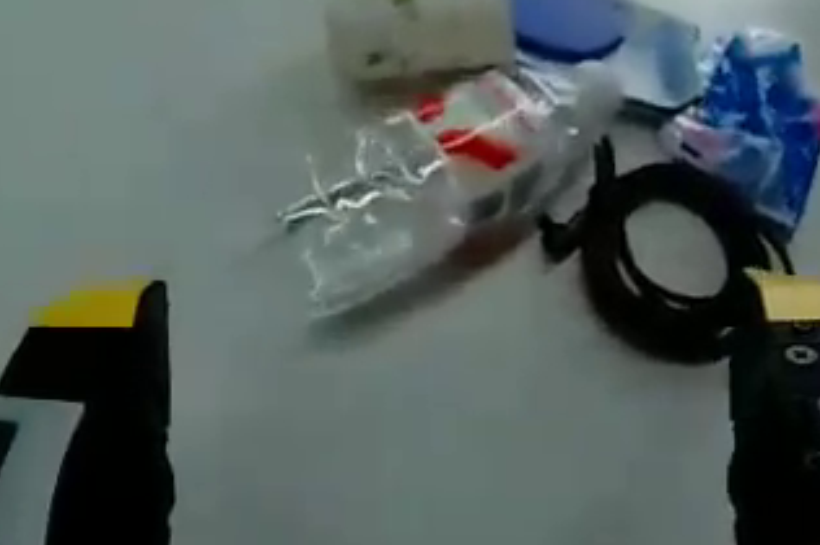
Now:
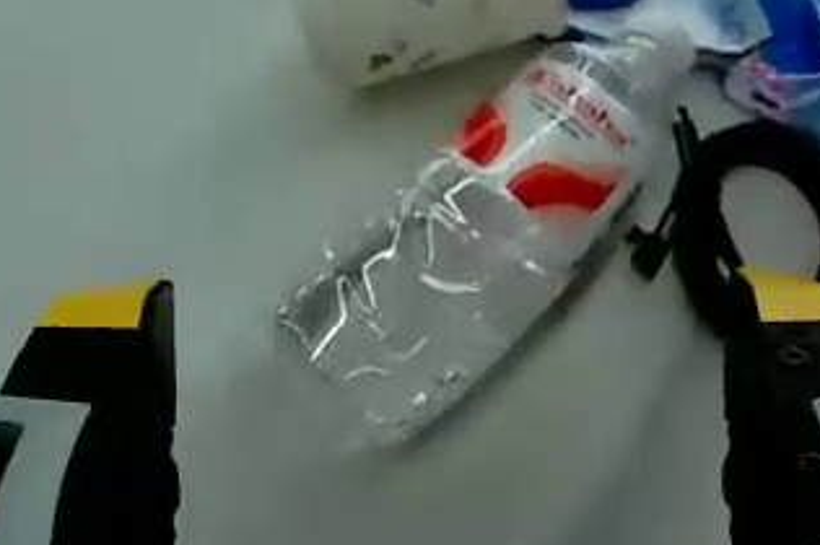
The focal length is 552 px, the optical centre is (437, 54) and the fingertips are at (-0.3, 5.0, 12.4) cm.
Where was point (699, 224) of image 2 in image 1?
[604, 235]
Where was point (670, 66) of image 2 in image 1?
[598, 103]
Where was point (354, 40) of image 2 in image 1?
[356, 40]
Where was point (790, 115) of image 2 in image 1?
[711, 165]
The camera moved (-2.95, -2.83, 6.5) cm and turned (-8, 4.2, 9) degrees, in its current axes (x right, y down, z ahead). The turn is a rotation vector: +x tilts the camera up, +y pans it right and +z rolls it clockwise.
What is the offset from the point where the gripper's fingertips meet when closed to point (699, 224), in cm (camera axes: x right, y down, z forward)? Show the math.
In image 1: (604, 235)
Lens distortion: too large to triangulate
Depth ≈ 17.5 cm
Right of the camera ≈ 9.4 cm
Down from the camera ≈ 6.1 cm
From the fingertips = (right, down, depth) - fingertips = (9.4, 6.1, 17.5) - (-0.3, 5.0, 12.4) = (9.7, 1.1, 5.1) cm
Would closing now pinch that exact spot? no
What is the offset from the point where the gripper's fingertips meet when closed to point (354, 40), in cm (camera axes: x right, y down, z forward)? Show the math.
In image 1: (356, 40)
Lens distortion: small
Without the rotation = (356, 40) rotated by (8, -4.2, -9) degrees = (306, -22)
Disparity in y = -22 - 40 = -62 px
Pixels from centre = -22 - 54 = -76 px
Depth = (focal length × move down - pixels from centre × move ahead) / disparity = (552 × (-2.83) - (-76) × 6.5) / (-62) = (-1562.16 - (-494)) / (-62) = -1068.16 / (-62) = 17.2 cm
Right of the camera = (x - centre x) × depth / focal length = (354 - 437) × 17.2 / 552 = -2.6 cm
Down from the camera = (y - centre y) × depth / focal length = (40 - 54) × 17.2 / 552 = -0.4 cm
From the fingertips = (right, down, depth) - fingertips = (-2.6, -0.4, 17.2) - (-0.3, 5.0, 12.4) = (-2.3, -5.4, 4.8) cm
Would closing now pinch that exact spot? no
